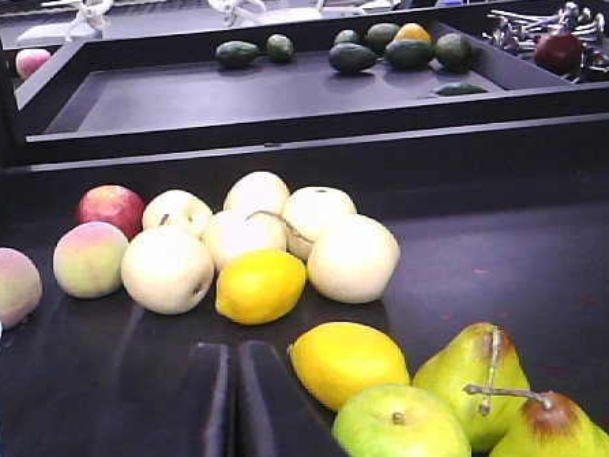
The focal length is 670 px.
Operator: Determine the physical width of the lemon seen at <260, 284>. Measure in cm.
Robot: 7.8 centimeters
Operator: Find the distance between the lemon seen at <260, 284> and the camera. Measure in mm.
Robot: 587 millimeters
